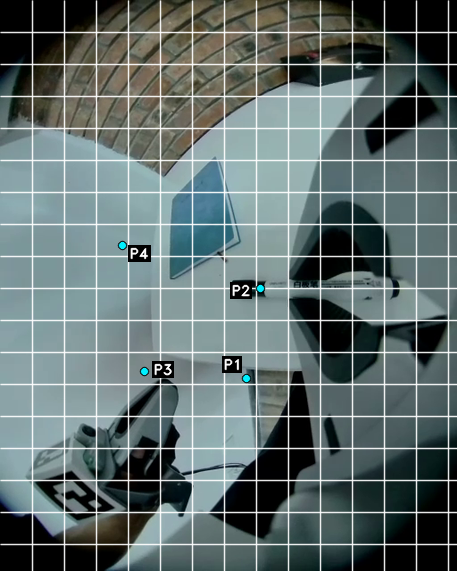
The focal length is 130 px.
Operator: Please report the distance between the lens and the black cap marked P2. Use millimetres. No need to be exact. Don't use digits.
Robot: one hundred thirty-three millimetres
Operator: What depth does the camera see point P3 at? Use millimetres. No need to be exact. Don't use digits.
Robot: three hundred twenty-seven millimetres
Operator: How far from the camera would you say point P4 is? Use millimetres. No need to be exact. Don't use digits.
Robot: three hundred nine millimetres
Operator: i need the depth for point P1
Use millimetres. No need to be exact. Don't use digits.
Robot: seven hundred fifty-seven millimetres
